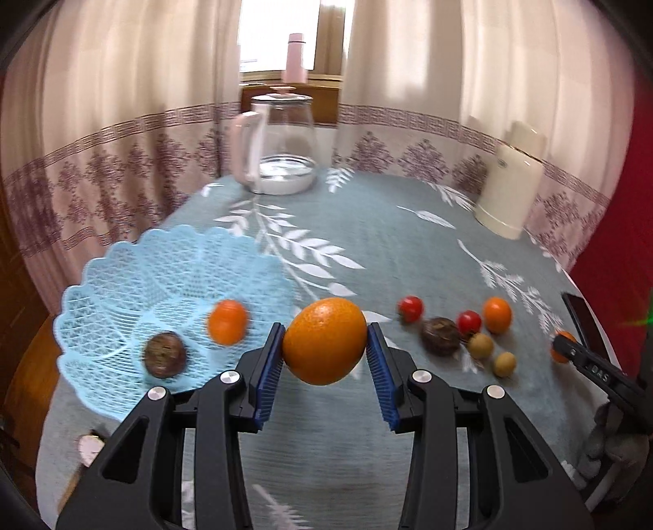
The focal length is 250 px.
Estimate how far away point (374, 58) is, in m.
0.434
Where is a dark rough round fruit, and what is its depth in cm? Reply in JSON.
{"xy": [164, 354], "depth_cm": 15.4}
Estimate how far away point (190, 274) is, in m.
0.246
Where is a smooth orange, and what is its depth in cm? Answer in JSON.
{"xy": [325, 339], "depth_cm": 9.8}
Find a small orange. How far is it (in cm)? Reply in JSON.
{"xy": [227, 319], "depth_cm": 18.6}
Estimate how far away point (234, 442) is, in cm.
5.2
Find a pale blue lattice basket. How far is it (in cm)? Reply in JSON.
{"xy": [164, 282], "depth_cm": 23.3}
